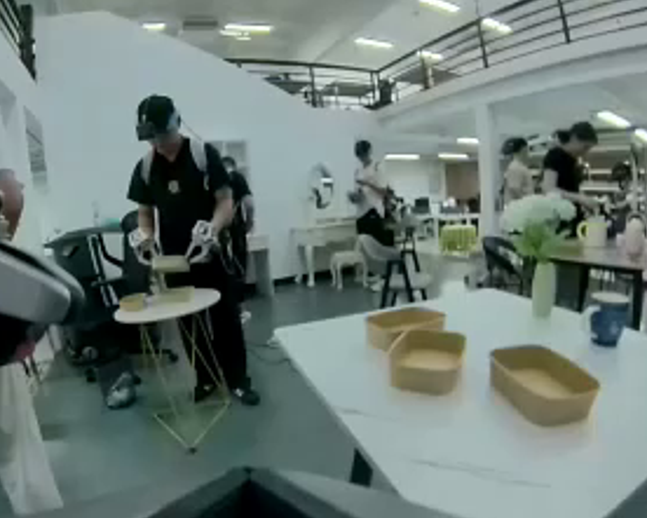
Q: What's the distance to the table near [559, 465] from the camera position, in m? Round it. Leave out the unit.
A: 0.34
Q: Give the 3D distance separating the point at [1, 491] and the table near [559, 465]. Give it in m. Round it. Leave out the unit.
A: 1.99
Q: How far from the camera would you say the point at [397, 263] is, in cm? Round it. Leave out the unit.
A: 249
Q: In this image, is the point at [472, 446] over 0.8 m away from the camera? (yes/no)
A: No.
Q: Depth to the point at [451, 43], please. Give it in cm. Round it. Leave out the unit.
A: 523
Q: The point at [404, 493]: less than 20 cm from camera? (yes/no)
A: No.
